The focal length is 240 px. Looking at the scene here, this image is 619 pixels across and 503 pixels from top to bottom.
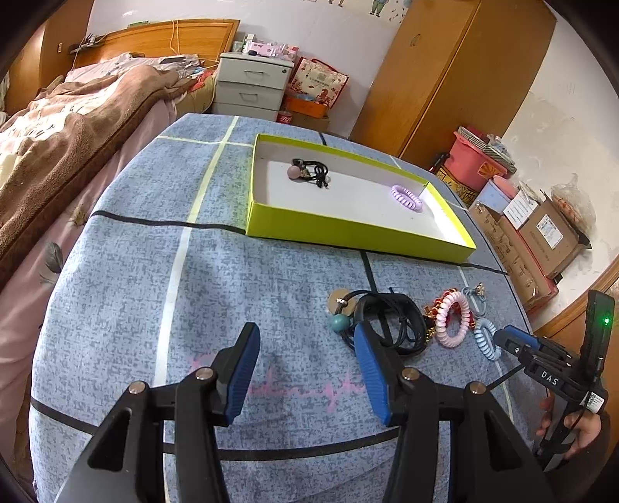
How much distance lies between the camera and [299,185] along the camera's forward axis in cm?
25.6

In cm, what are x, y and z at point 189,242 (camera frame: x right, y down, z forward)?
(-8.8, -1.8, 16.5)

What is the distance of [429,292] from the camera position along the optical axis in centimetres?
21.7

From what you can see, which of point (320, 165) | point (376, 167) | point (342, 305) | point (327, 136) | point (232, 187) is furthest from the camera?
point (327, 136)

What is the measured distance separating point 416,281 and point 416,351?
87 mm

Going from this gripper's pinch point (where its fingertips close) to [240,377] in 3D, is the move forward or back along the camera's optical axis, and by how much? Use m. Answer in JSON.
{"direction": "back", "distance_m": 0.050}

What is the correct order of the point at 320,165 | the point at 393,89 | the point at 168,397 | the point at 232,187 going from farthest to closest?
the point at 393,89 > the point at 320,165 > the point at 232,187 > the point at 168,397

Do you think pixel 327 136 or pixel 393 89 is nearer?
pixel 327 136

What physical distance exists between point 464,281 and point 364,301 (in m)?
0.183

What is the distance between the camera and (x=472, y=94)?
701 millimetres

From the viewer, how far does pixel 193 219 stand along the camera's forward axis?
18.0cm

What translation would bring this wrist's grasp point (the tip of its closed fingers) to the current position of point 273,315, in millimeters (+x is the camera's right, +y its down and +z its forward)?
(-21, -2, 24)

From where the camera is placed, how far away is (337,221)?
0.605 feet

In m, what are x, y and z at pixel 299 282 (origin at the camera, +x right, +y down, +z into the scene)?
(-0.005, 0.012, 0.177)

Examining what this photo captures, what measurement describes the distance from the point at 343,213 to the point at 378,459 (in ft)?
0.743

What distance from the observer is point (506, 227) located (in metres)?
0.722

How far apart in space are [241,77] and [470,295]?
1.340 meters

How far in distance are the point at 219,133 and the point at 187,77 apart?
111.2 centimetres

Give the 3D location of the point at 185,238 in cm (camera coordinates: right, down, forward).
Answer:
(-9.3, -2.1, 16.6)

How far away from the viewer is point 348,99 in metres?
1.452

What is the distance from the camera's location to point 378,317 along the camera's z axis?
17.9 centimetres

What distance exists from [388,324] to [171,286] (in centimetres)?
16.3

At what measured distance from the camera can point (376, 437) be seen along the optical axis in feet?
0.379

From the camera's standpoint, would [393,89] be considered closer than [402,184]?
No

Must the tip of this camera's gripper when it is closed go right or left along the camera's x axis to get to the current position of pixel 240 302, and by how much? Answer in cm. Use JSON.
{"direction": "left", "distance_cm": 4.3}

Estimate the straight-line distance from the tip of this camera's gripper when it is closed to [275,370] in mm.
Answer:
33

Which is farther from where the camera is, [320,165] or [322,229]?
[320,165]
